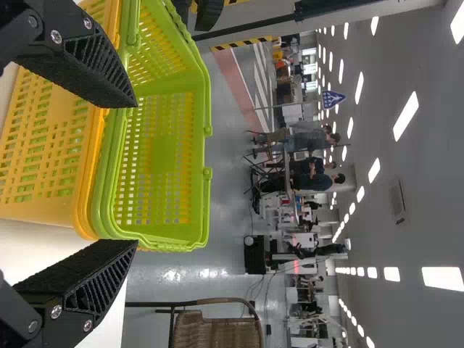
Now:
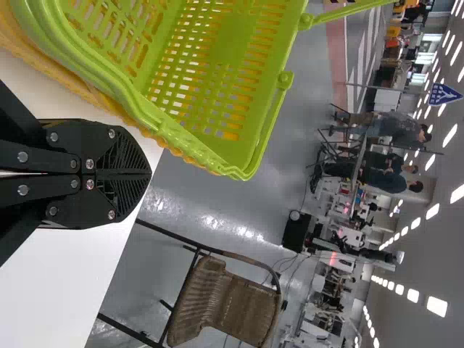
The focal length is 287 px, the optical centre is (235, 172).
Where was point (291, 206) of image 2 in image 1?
[243, 233]
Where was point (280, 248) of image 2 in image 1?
[246, 276]
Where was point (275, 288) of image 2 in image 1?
[253, 316]
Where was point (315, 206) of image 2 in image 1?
[265, 225]
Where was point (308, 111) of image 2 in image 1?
[229, 143]
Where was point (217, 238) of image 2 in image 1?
[186, 291]
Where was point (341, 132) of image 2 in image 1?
[264, 152]
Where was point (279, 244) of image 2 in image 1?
[244, 273]
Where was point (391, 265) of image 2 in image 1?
[343, 254]
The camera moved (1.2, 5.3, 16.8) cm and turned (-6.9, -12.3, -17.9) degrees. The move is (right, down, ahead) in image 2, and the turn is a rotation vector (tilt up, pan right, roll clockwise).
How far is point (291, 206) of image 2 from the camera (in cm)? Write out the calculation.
Same point in image 1: (243, 233)
Lens distortion: small
With the camera's turn undone = (243, 233) rotated by (6.9, 12.3, 17.9) degrees = (290, 208)
Disparity in y = 208 − 206 = 2 px, too small to triangulate
Depth by eye ≈ 434.7 cm
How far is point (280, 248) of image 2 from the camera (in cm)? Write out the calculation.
Same point in image 1: (246, 276)
Lens distortion: small
With the camera's turn undone = (246, 276) rotated by (6.9, 12.3, 17.9) degrees = (279, 248)
Disparity in x = 279 − 280 = -1 px, too small to triangulate
Depth by eye ≈ 434.2 cm
